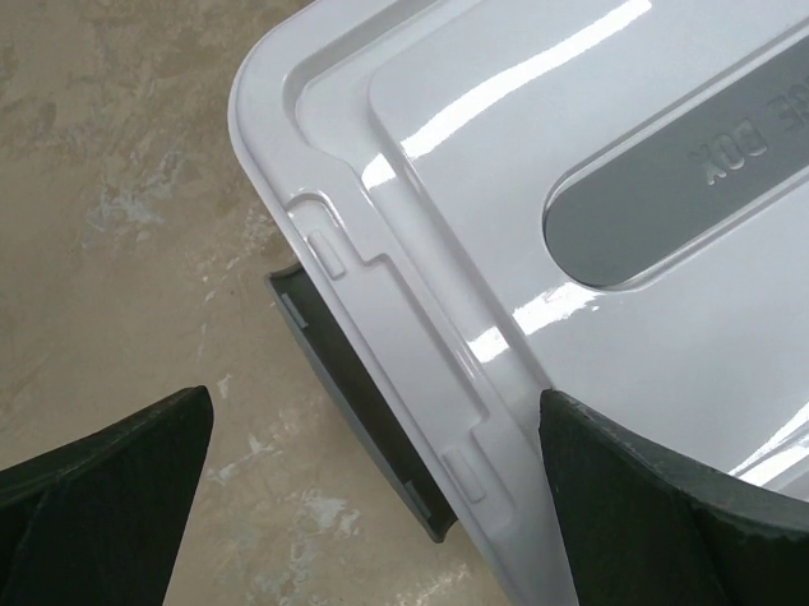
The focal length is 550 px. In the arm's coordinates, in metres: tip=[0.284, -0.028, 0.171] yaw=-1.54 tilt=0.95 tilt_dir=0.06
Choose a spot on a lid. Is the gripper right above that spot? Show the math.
Lid: at (597, 190)
Where the gripper would land: (373, 398)
Gap right in the picture: about 0.063 m
Gap up in the picture: about 0.059 m
Picture right, in the arm's axes = (cos(yaw), sin(yaw)) = (cos(-1.54), sin(-1.54)) = (0.031, -1.000)
Picture up, in the arm's axes = (-sin(yaw), cos(yaw)) = (1.000, 0.031)
Move = gap right * picture right + gap up * picture up = 0.063 * (0.031, -1.000) + 0.059 * (1.000, 0.031) = (0.061, -0.061) m
New position = tip + move = (0.284, -0.028) + (0.061, -0.061) = (0.345, -0.089) m
Length of the move = sqrt(0.061^2 + (-0.061)^2) = 0.086 m
Lined up (within 0.02 m)? 0.086 >= 0.02, so no
